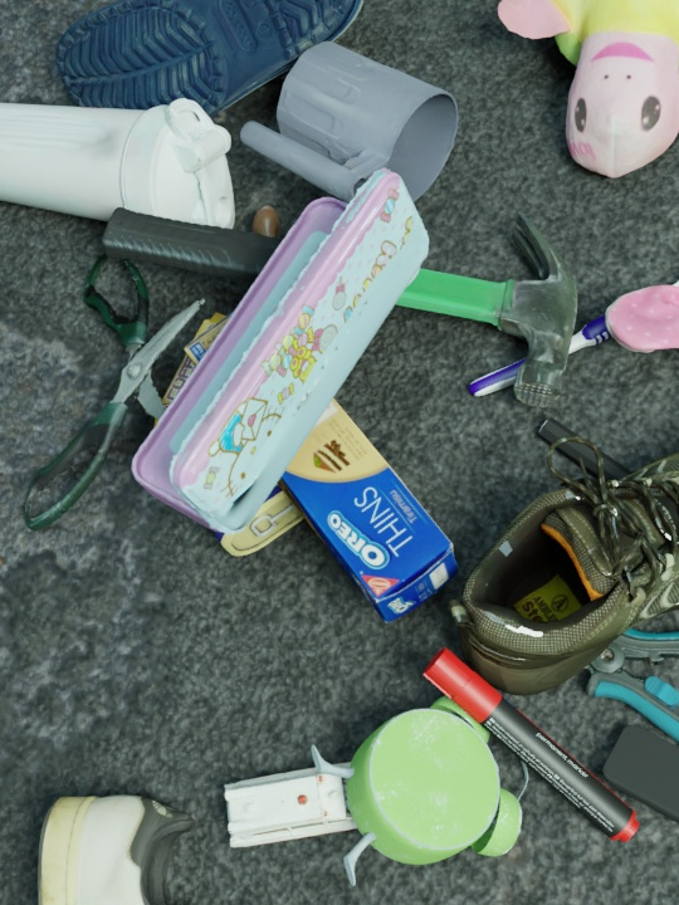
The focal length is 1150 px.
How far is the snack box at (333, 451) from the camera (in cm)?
69.1
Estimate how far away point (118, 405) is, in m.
0.808
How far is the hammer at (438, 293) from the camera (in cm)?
77.0
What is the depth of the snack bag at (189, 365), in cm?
81.5
